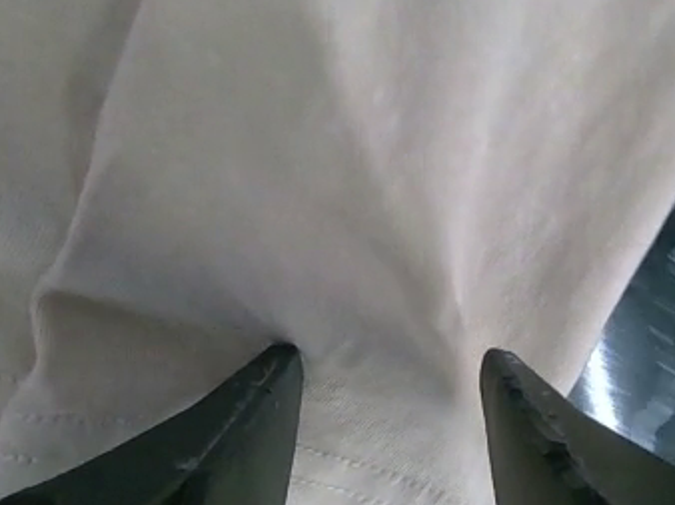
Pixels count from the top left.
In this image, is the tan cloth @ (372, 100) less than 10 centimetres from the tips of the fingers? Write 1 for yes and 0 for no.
1
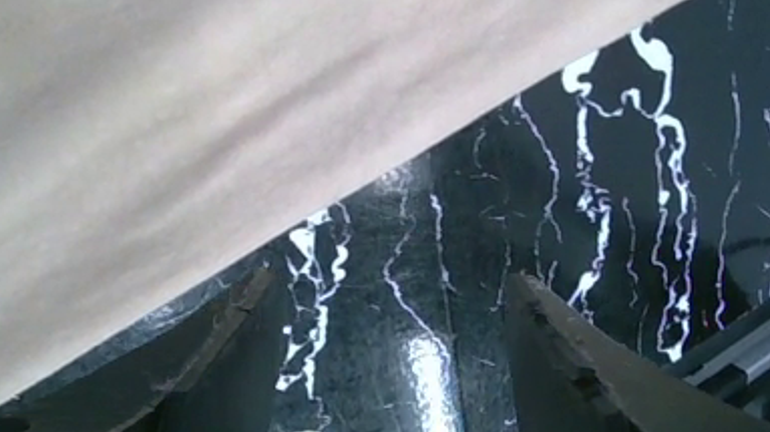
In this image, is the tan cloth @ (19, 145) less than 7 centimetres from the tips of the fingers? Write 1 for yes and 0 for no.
0
